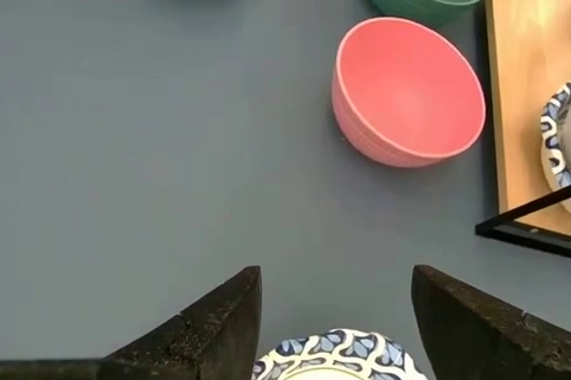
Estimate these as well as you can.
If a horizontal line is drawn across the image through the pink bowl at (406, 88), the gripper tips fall below it.
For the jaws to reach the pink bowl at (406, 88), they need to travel 101 mm to the right, 44 mm up and 343 mm forward.
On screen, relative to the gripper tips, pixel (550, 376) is lower.
